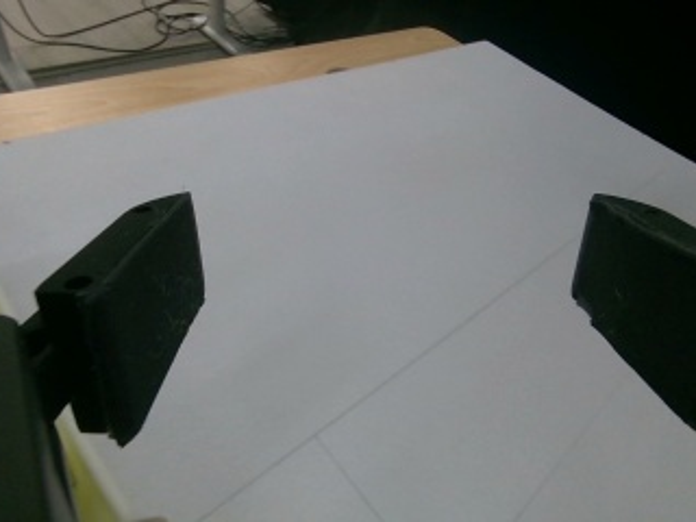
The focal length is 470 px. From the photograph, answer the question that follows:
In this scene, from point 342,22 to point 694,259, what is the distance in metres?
1.898

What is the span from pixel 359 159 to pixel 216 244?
15.6cm

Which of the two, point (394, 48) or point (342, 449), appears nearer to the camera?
point (342, 449)

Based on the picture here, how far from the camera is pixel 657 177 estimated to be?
49.8 centimetres

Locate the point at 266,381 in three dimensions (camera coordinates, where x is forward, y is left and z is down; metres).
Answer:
(0.254, 0.043, 0.065)

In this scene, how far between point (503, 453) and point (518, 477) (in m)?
0.013

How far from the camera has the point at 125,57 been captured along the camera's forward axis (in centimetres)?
177.7

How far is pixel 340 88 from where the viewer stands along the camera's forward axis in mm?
490

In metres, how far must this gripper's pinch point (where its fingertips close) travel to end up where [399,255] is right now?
0.229

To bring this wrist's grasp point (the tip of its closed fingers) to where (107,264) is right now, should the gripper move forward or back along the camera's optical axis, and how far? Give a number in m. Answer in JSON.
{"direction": "back", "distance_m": 0.034}

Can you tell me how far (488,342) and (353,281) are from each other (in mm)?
94

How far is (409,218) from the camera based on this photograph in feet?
1.196

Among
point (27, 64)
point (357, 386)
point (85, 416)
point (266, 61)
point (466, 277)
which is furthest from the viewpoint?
point (27, 64)

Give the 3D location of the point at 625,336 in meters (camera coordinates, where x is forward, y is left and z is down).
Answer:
(0.086, -0.051, 0.014)

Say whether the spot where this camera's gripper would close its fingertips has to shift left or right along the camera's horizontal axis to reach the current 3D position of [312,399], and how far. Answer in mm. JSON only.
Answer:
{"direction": "left", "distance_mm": 26}

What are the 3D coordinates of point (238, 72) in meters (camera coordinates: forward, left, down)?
(0.518, 0.120, -0.206)

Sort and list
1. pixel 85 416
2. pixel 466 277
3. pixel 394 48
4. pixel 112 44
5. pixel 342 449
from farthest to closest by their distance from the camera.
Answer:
pixel 112 44 → pixel 394 48 → pixel 466 277 → pixel 342 449 → pixel 85 416

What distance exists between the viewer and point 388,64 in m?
0.554

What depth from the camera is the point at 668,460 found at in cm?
26.5

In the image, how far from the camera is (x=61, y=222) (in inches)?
11.89

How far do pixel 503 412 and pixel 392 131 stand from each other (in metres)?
0.284

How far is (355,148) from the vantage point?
1.370ft

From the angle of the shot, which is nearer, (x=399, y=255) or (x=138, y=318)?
(x=138, y=318)

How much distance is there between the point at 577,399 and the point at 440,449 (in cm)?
10.0

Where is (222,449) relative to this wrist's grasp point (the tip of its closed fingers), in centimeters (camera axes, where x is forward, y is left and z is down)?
(11.8, 6.7, 9.4)

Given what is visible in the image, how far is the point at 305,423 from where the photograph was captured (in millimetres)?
241

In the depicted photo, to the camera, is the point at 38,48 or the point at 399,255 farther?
the point at 38,48
